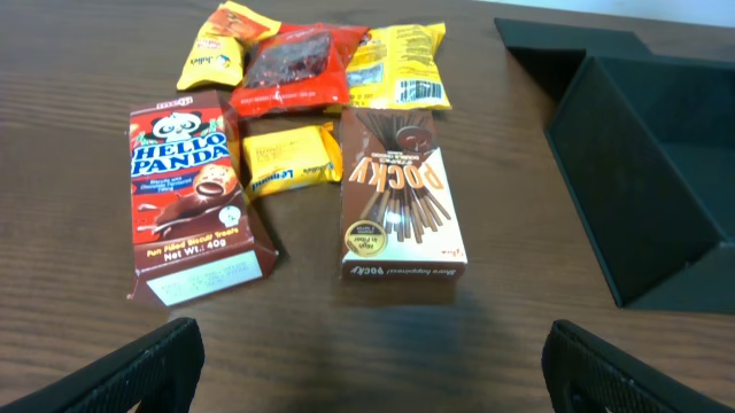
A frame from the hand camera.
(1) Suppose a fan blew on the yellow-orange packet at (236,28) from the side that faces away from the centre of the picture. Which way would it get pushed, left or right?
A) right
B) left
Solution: A
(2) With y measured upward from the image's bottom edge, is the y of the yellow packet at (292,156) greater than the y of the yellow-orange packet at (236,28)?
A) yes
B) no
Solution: B
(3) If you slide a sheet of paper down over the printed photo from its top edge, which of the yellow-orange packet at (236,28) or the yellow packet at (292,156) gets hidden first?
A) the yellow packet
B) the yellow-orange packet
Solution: B
